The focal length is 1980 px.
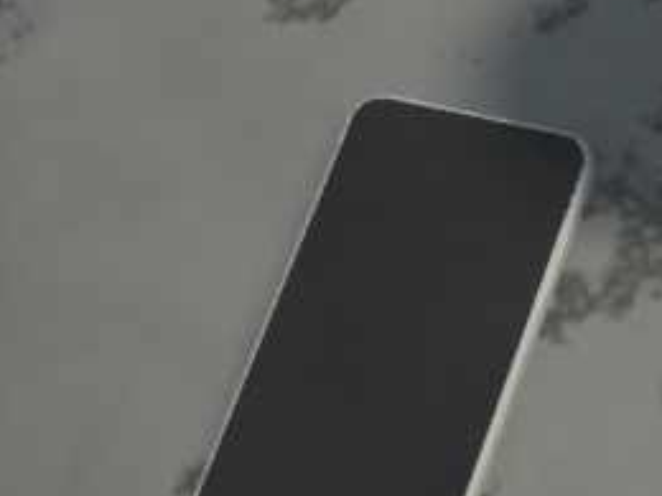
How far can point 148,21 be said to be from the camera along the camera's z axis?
2.025 ft

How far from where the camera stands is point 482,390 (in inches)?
20.67

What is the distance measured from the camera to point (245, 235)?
0.57m

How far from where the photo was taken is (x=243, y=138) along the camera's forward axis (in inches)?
23.20

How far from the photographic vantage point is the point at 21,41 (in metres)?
0.63
